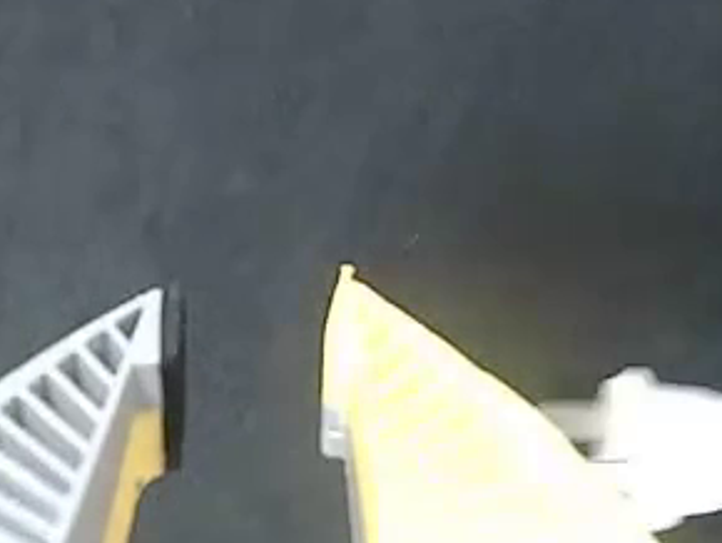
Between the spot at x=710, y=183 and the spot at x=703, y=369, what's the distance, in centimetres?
3.1 cm.

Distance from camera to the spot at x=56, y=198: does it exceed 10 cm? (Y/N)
Y.

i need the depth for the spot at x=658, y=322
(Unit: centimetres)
19.5 cm.

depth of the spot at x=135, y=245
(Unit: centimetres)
19.0 cm.

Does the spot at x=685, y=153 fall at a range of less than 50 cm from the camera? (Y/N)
Y.

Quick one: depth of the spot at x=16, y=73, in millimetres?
186 mm.

